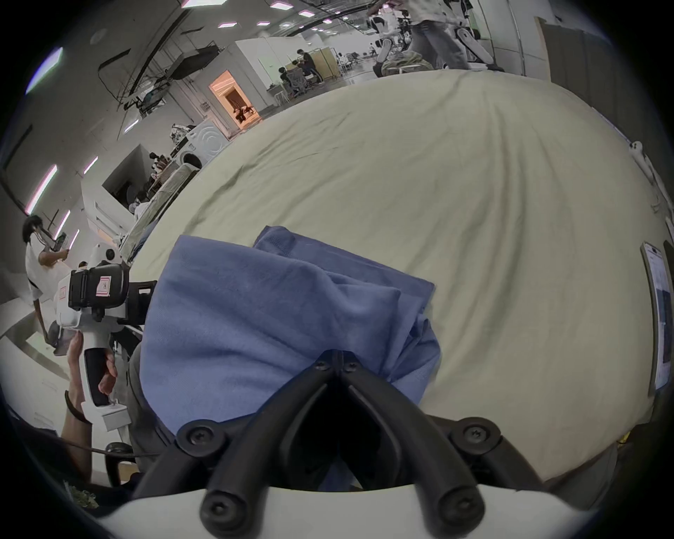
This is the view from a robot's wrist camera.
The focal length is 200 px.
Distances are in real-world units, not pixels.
Measured point to point, the point at [277, 171] and the point at [314, 247] are 214 mm apart.
Measured point to point, the point at [281, 115] and the point at [481, 285] are 1038 mm apart.
Measured point to point, the point at [427, 187] and the point at [475, 397] are 164 mm apart.
The depth of the point at [314, 247] is 168 mm.
The estimated depth of the point at [177, 162] from the camera is 2011 mm.
